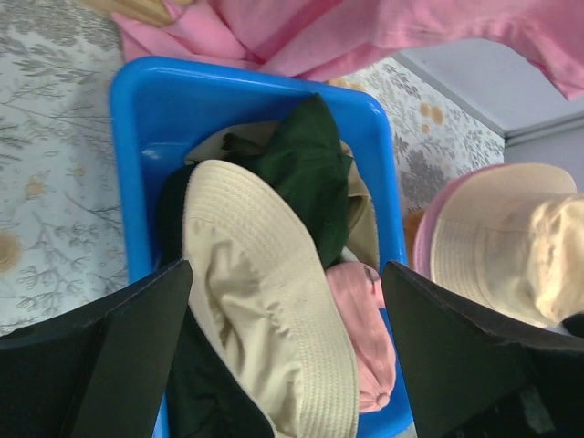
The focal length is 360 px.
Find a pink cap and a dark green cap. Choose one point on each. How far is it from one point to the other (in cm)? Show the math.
Pink cap: at (365, 319), depth ~ 37.4 cm
Dark green cap: at (306, 168), depth ~ 31.6 cm
Difference in the image plane ~ 16.4 cm
Depth difference = 37.4 - 31.6 = 5.8 cm
Distance = sqrt(difference in the image plane**2 + depth difference**2) = sqrt(16.4**2 + 5.8**2) = 17.4 cm
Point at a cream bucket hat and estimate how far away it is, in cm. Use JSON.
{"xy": [265, 310], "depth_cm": 34.2}
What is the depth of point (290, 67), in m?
0.357
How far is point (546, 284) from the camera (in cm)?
38.2
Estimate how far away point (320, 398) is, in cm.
34.7
